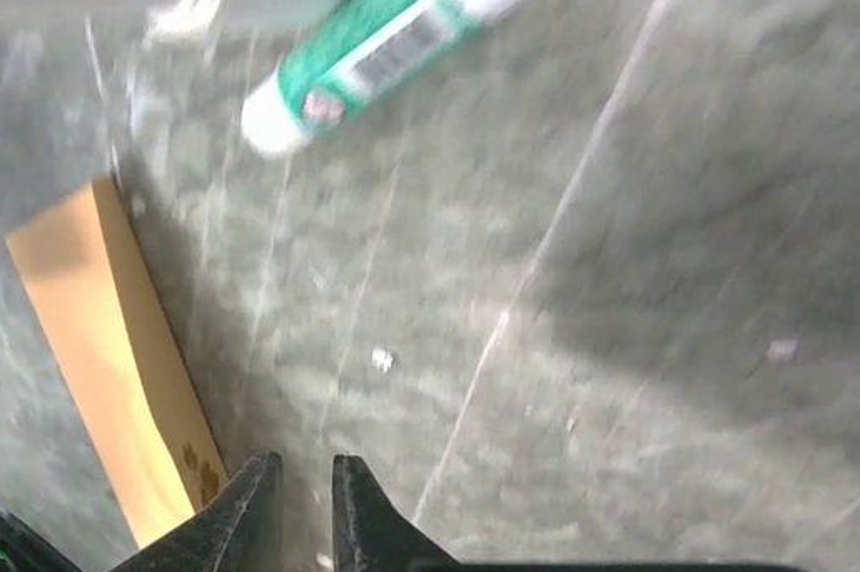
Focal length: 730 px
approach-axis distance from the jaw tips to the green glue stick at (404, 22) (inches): 2.2
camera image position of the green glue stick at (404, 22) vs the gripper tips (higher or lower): higher
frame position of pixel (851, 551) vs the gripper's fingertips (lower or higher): lower
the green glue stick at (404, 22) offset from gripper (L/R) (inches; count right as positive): +0.7
